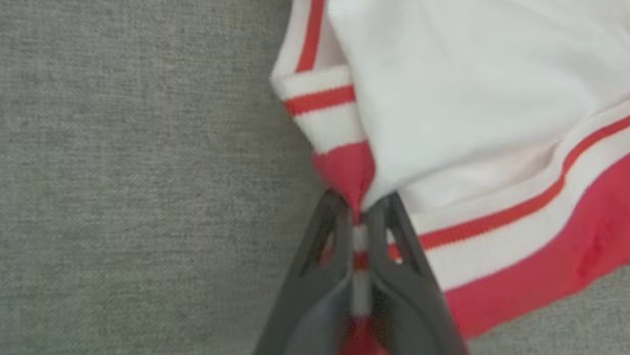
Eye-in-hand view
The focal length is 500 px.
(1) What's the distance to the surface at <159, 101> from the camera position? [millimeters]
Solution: 135 millimeters
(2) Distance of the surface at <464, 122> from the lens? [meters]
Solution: 0.120 meters
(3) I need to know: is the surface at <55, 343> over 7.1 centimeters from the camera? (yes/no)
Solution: yes
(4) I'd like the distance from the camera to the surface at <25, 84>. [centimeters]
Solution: 12.8 centimeters
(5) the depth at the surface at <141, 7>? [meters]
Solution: 0.138 meters
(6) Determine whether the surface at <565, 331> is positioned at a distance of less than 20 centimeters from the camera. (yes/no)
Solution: yes
